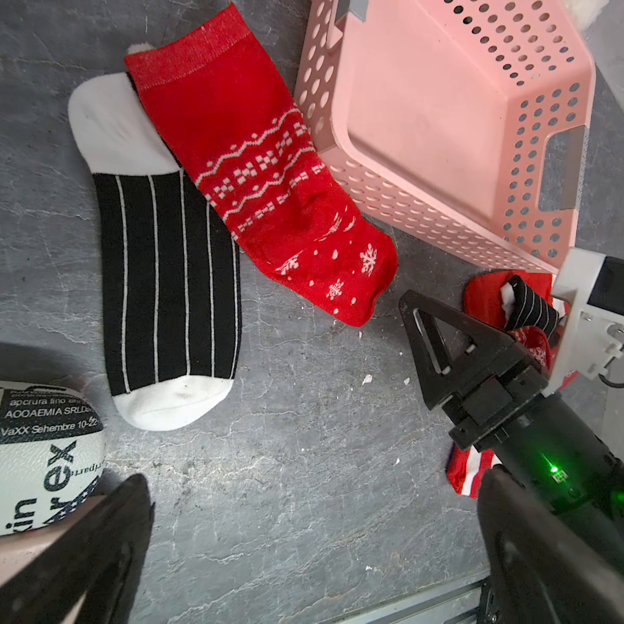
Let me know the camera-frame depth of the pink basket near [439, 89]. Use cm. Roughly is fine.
Looks like 34 cm.
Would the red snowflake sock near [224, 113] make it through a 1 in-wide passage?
no
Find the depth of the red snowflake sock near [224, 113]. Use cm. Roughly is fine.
I'd estimate 20 cm.
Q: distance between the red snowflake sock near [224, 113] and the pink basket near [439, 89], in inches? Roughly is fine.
About 9 in apart.
